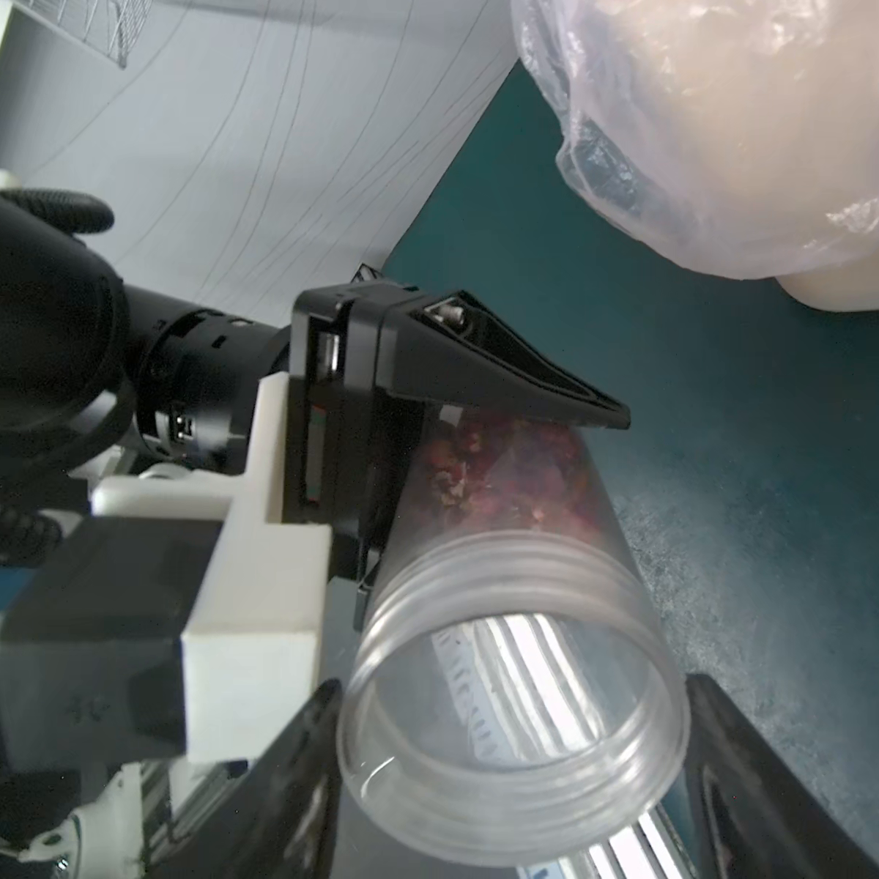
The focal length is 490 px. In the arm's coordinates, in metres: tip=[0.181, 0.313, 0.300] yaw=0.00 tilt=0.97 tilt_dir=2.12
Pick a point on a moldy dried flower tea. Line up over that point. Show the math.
Moldy dried flower tea: pixel (518, 456)
Going straight down, the gripper lands at: (785, 636)
Gap right in the picture ≈ -0.013 m
Gap up in the picture ≈ 0.054 m
Picture right, in the arm's axes = (cos(yaw), sin(yaw)) = (cos(0.00), sin(0.00)) = (1.000, 0.000)
Picture up, in the arm's axes = (-sin(yaw), cos(yaw)) = (0.000, 1.000)
Move = gap right · picture right + gap up · picture up = -0.013 · (1.000, 0.000) + 0.054 · (0.000, 1.000) = (-0.013, 0.054) m
Goal = tip + move = (0.181, 0.313) + (-0.013, 0.054) = (0.168, 0.367) m
Length of the move = √((-0.013)² + 0.054²) = 0.056 m
Lined up already (within 0.02 m)? 0.056 ≥ 0.02, so no
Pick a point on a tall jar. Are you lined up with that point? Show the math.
Tall jar: pixel (548, 579)
Going straight down, the gripper lands at: (785, 636)
Gap right in the picture ≈ 0.014 m (measured in the arm's xy plane; from this camera angle, the point appears left of the landing spot)
Gap up in the picture ≈ 0.022 m
Picture right, in the arm's axes = (cos(yaw), sin(yaw)) = (cos(0.00), sin(0.00)) = (1.000, 0.000)
Picture up, in the arm's axes = (-sin(yaw), cos(yaw)) = (0.000, 1.000)
Move = gap right · picture right + gap up · picture up = 0.014 · (1.000, 0.000) + 0.022 · (0.000, 1.000) = (0.014, 0.022) m
Goal = tip + move = (0.181, 0.313) + (0.014, 0.022) = (0.195, 0.335) m
Length of the move = √(0.014² + 0.022²) = 0.026 m
Lined up (within 0.02 m)? 0.026 ≥ 0.02, so no
